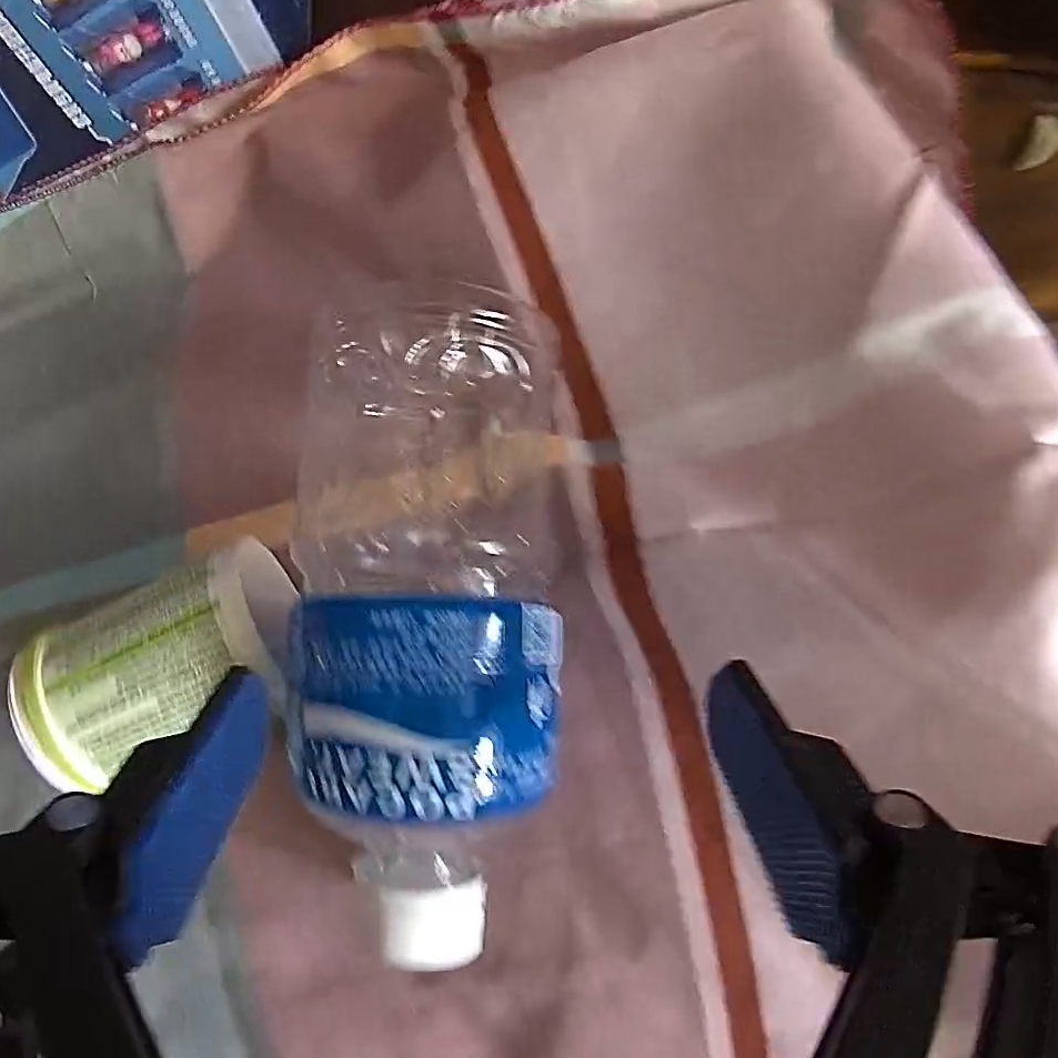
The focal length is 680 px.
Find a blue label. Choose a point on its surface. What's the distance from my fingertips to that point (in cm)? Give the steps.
Where the fingertips would meet: at (492, 684), depth ≈ 12.9 cm
Blue label: at (425, 706), depth ≈ 12.7 cm
Ahead = object depth − fingertip depth = 12.7 − 12.9 = -0.2 cm
Right of the fingertips ≈ -1.3 cm
Down from the fingertips ≈ 0.4 cm
Total distance = √(ahead² + right² + down²) = √((-0.2)² + (-1.3)² + 0.4²) = 1.4 cm
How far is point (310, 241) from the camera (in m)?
0.240
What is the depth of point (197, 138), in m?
0.243
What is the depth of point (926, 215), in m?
0.146
